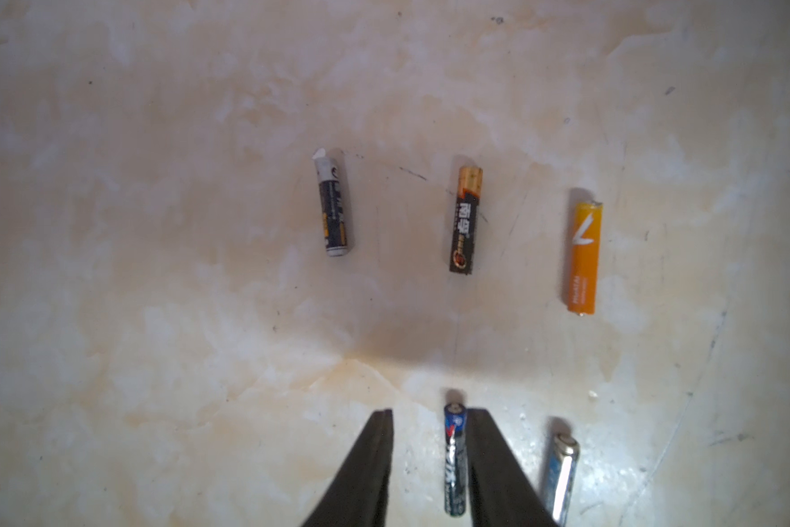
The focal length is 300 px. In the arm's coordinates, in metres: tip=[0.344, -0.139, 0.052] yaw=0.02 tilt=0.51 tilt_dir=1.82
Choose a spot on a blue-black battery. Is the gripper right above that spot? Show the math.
Blue-black battery: pixel (456, 460)
Going straight down, the gripper lands at: (439, 373)
Error right in the picture: about 0.007 m
Error up in the picture: about -0.033 m
Picture right, in the arm's axes = (cos(yaw), sin(yaw)) = (cos(0.02), sin(0.02)) = (1.000, 0.020)
Picture up, in the arm's axes = (-sin(yaw), cos(yaw)) = (-0.020, 1.000)
Move = error right * picture right + error up * picture up = 0.007 * (1.000, 0.020) + (-0.033) * (-0.020, 1.000) = (0.008, -0.033) m
Goal = tip + move = (0.344, -0.139) + (0.008, -0.033) = (0.352, -0.172) m
Length of the move = sqrt(0.008^2 + (-0.033)^2) = 0.034 m
Lined up (within 0.02 m)? 0.034 >= 0.02, so no
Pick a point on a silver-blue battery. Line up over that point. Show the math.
Silver-blue battery: pixel (561, 475)
Going straight down, the gripper lands at: (439, 373)
Error right in the picture: about 0.050 m
Error up in the picture: about -0.034 m
Picture right, in the arm's axes = (cos(yaw), sin(yaw)) = (cos(0.02), sin(0.02)) = (1.000, 0.020)
Picture up, in the arm's axes = (-sin(yaw), cos(yaw)) = (-0.020, 1.000)
Move = error right * picture right + error up * picture up = 0.050 * (1.000, 0.020) + (-0.034) * (-0.020, 1.000) = (0.051, -0.033) m
Goal = tip + move = (0.344, -0.139) + (0.051, -0.033) = (0.395, -0.172) m
Length of the move = sqrt(0.051^2 + (-0.033)^2) = 0.061 m
Lined up to begin with (within 0.02 m)? 0.061 >= 0.02, so no
